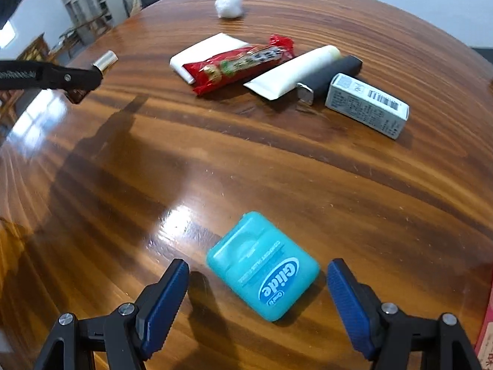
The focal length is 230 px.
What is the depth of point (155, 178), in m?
0.15
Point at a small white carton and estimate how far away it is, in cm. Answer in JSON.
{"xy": [368, 106], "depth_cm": 14.8}
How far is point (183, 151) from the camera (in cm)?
16.2
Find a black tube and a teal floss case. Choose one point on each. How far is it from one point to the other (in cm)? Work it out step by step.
Black tube: at (331, 76), depth ≈ 16.6 cm
Teal floss case: at (262, 265), depth ≈ 10.8 cm
Offset in the image plane ≈ 14.9 cm
Depth offset = 16.6 - 10.8 = 5.8 cm
Total distance = √(offset in the image plane² + depth offset²) = √(14.9² + 5.8²) = 16.0 cm
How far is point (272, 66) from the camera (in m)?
0.19
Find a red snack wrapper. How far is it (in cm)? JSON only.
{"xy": [239, 63], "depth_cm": 17.2}
